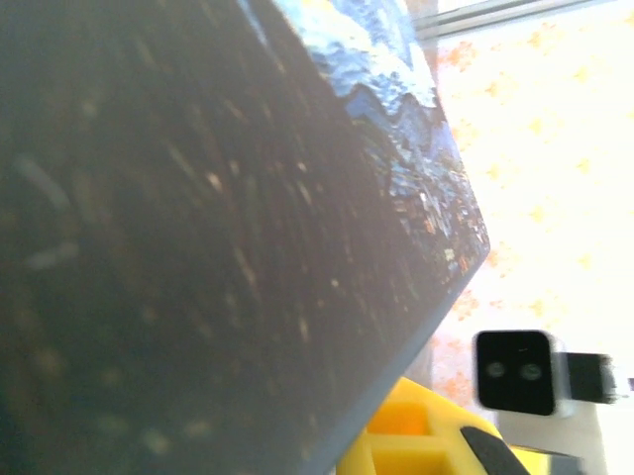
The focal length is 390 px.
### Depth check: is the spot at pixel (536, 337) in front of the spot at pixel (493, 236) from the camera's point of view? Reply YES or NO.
YES

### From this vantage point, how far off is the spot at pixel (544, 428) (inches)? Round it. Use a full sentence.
Looking through the camera, the spot at pixel (544, 428) is about 8 inches away.

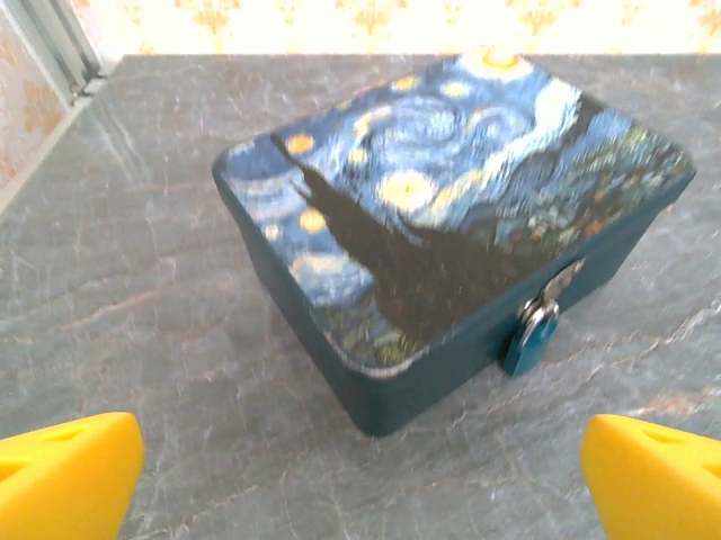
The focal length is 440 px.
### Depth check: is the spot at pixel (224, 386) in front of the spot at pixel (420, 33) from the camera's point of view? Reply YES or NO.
YES

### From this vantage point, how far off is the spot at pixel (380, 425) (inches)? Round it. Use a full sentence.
Looking through the camera, the spot at pixel (380, 425) is about 7 inches away.

